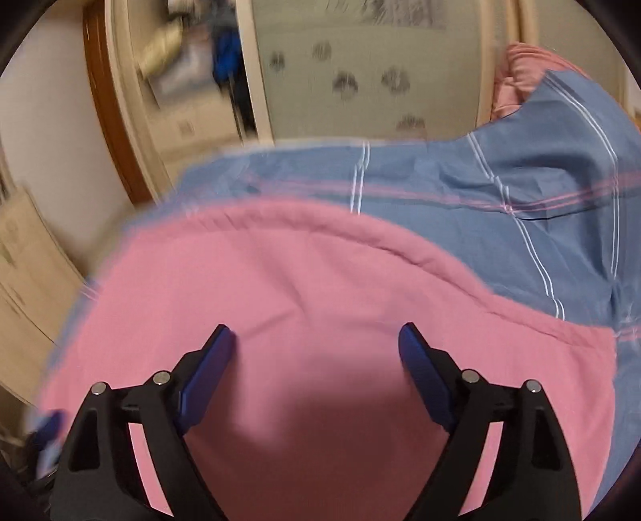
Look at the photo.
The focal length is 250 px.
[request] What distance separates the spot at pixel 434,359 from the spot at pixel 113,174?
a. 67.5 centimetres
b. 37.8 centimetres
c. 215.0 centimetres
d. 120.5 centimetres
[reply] c
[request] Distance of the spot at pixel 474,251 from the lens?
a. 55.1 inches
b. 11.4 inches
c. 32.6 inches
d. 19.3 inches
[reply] b
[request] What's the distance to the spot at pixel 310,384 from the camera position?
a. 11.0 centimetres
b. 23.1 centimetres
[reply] a
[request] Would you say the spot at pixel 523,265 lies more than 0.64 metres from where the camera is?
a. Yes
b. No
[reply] b
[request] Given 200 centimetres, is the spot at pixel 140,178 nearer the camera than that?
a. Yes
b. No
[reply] a
